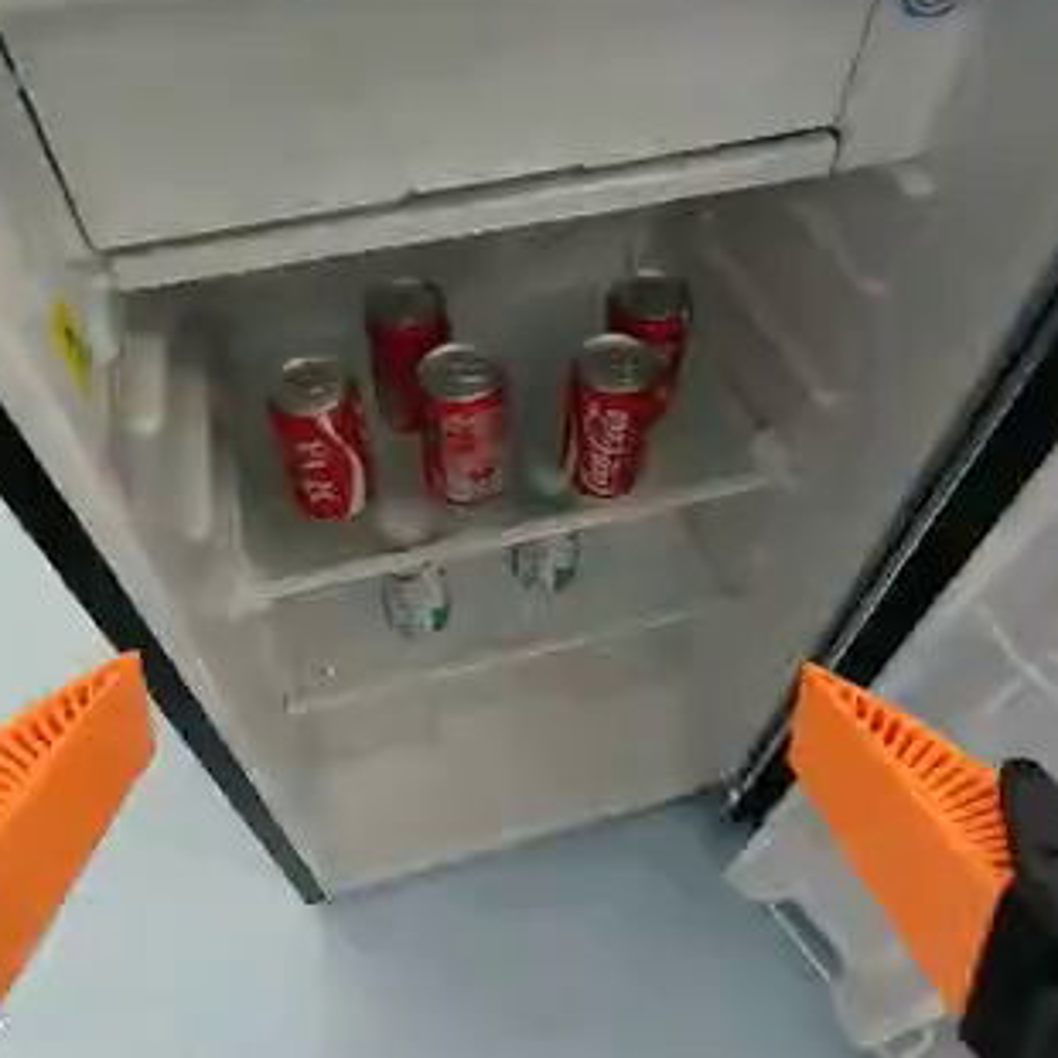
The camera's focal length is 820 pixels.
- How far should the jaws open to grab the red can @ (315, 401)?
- 5.2 centimeters
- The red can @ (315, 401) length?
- 10.6 centimeters
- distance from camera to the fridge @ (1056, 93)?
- 32.2 centimeters
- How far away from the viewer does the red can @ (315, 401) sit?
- 49.0 centimeters
